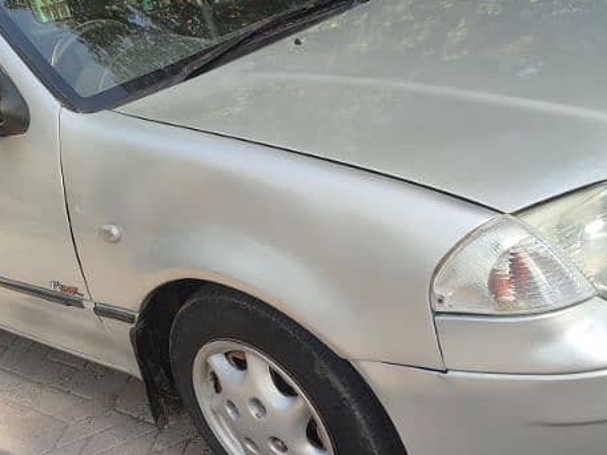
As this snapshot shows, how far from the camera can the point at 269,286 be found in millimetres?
1958

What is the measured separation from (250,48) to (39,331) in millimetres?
1253

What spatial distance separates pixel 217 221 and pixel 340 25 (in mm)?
931

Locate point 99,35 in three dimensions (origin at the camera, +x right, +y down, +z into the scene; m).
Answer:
(-0.65, -0.61, 2.63)

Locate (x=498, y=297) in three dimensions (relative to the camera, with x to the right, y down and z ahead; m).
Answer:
(0.39, 0.14, 1.71)

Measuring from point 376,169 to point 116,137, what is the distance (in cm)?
80

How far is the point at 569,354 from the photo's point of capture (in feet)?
5.51

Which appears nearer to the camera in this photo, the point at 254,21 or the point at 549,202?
the point at 549,202

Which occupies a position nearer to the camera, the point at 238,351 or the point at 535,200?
the point at 535,200

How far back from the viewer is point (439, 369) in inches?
70.7

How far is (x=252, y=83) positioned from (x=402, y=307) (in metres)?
0.88

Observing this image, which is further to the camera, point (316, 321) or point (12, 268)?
point (12, 268)

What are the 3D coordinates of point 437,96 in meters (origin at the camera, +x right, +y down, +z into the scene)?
(0.32, -0.31, 2.06)

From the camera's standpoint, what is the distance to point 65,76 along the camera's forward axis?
2468 mm

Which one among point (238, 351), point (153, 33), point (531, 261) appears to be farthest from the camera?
point (153, 33)

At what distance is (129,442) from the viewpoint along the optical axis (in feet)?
10.1

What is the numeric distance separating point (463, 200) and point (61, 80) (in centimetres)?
132

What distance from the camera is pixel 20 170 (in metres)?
2.52

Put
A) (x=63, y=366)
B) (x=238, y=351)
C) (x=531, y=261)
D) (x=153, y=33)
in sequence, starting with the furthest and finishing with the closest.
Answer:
1. (x=63, y=366)
2. (x=153, y=33)
3. (x=238, y=351)
4. (x=531, y=261)

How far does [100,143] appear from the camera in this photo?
2293mm

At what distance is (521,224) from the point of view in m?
1.72

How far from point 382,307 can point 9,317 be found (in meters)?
1.75

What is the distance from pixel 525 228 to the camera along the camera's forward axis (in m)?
1.72
